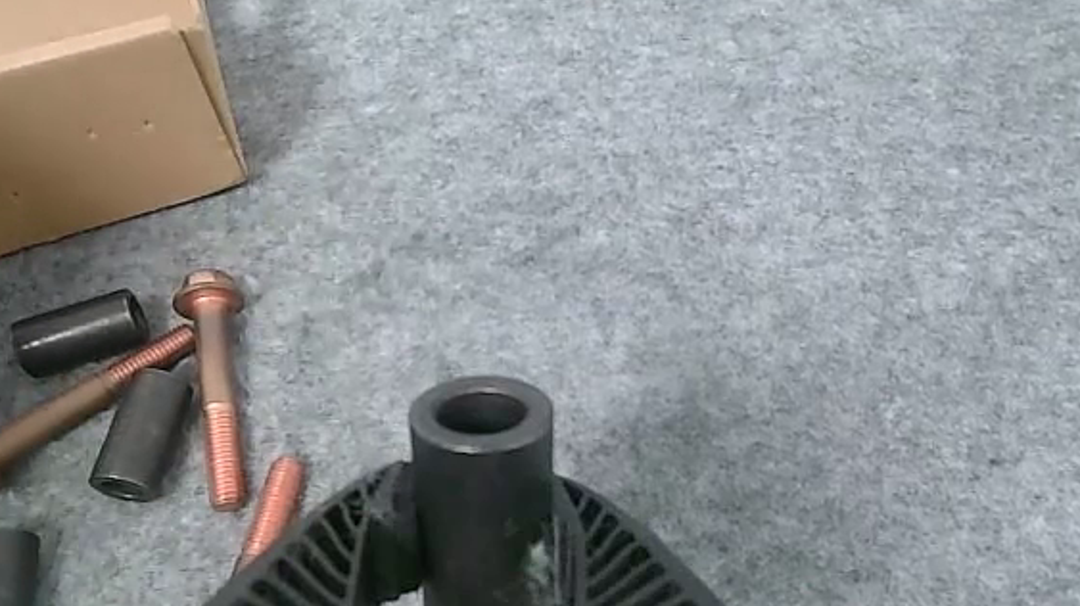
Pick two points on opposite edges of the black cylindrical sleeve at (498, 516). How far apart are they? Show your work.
Physical size ≈ 1.8 cm
Edges: (419, 519), (552, 515)
Size in the image = √((552 - 419)² + (519 - 515)²) = 133 px
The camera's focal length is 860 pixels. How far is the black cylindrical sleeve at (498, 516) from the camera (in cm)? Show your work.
Distance from the camera = focal length · physical size / size in the image = 860 · 1.8 / 133 = 11.6 cm
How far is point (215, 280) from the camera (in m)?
0.265
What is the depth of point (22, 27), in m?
0.349
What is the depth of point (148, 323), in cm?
27.7
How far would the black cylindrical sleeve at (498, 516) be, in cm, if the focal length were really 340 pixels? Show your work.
Distance from the camera = focal length · physical size / size in the image = 340 · 1.8 / 133 = 4.6 cm
